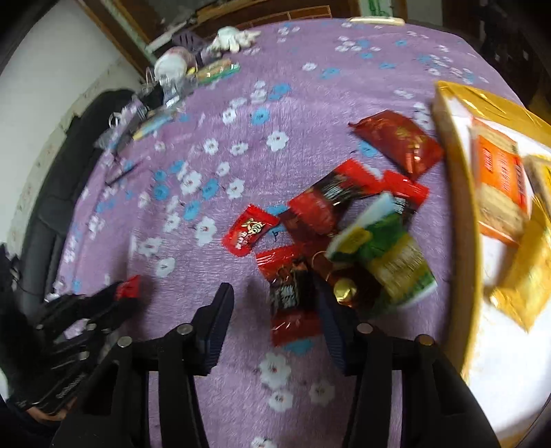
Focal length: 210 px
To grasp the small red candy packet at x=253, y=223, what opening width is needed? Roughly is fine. 2 centimetres
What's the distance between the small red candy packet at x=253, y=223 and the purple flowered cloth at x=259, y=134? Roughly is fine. 11 centimetres
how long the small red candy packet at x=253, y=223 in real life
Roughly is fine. 4 centimetres
